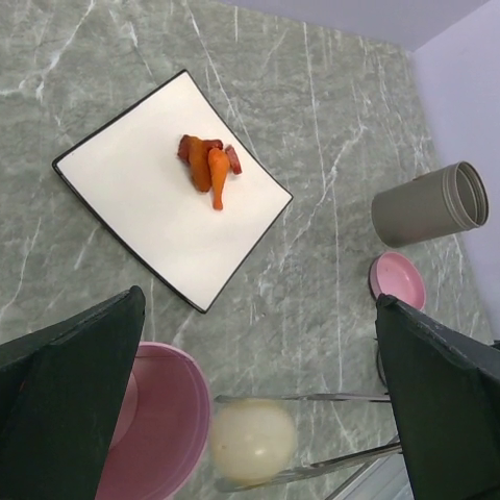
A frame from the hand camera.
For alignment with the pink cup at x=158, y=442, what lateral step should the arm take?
Left 9 cm.

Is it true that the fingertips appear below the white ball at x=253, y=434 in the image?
No.

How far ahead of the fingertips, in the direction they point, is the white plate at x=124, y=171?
26 cm.

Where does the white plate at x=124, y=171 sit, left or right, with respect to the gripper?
Left.

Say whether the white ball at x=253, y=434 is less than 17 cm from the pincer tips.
Yes.

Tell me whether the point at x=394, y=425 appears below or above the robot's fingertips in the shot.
Below.

